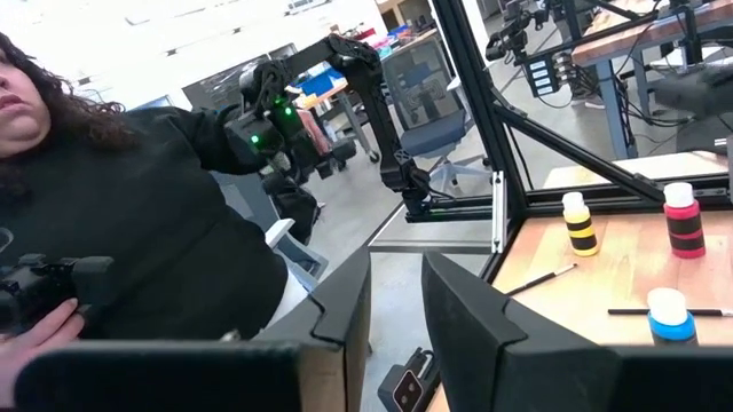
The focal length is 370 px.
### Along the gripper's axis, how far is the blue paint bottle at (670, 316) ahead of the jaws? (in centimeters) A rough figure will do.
18 cm

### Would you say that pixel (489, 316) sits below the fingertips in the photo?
yes

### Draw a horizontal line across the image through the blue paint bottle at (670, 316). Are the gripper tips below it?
no

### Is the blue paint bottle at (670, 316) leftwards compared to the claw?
no

